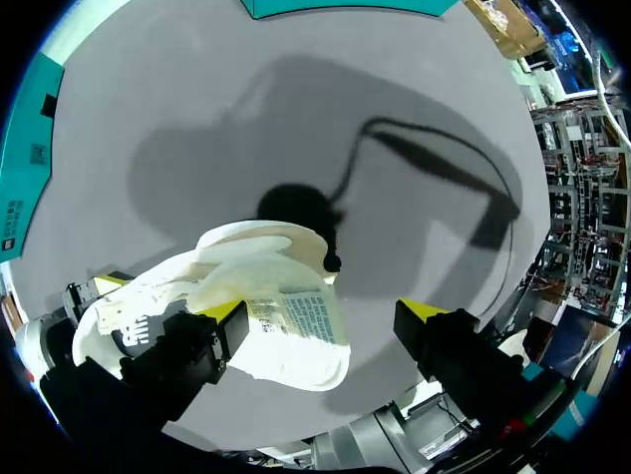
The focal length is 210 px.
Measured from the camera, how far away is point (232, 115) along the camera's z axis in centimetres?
17.2

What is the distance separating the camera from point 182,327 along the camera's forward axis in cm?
6.6

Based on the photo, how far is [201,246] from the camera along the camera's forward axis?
167mm

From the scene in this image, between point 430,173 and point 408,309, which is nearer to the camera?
point 408,309

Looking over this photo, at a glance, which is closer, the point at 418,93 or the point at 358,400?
the point at 418,93

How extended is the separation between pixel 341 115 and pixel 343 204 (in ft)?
0.308

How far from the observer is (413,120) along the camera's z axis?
206 millimetres

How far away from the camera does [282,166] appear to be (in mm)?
190

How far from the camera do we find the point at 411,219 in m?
0.223

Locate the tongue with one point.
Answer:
(296,313)

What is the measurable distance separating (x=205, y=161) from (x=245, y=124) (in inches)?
2.07

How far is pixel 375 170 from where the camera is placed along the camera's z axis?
20.7 cm

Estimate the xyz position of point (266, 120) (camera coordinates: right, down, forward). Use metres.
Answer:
(-0.048, -0.113, 0.179)

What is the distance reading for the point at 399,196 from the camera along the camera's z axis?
0.216 metres

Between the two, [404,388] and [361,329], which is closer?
[361,329]

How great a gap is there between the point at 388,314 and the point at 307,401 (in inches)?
6.93

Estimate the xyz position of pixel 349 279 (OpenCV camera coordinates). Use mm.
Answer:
(36, 46, 219)

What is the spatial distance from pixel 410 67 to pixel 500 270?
0.381 meters
